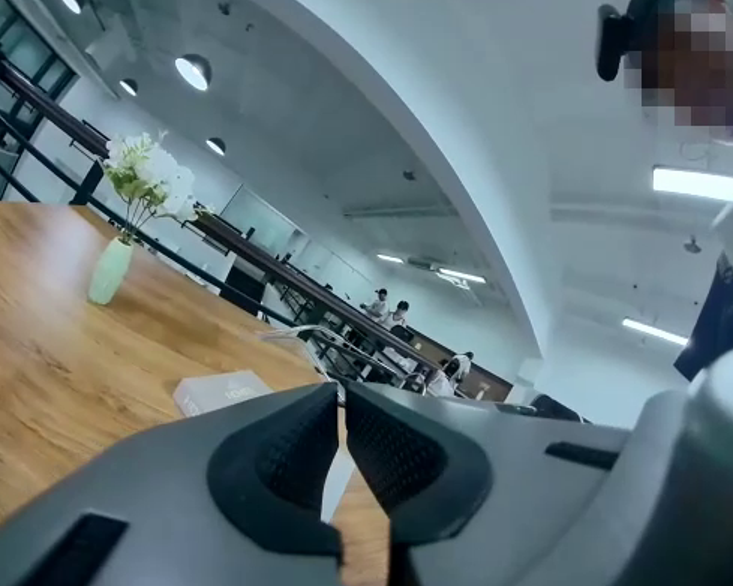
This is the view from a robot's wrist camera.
How far away does point (385, 74) sit from the point where this was shot?
A) 165.3 cm B) 92.9 cm
B
I want the one farther from the camera, point (134, 258) or point (321, 301).
A) point (321, 301) B) point (134, 258)
A
In three-dimensional space, how far apart are point (459, 102) and point (417, 116)?
A) 25.8 cm B) 52.1 cm
B
Distance of point (402, 122) from the lens?
A) 241.9 cm B) 116.7 cm C) 501.7 cm D) 56.3 cm
B
Could you estimate how far point (417, 116) is from the camera?
A) 109.8 cm B) 153.9 cm C) 215.8 cm
A
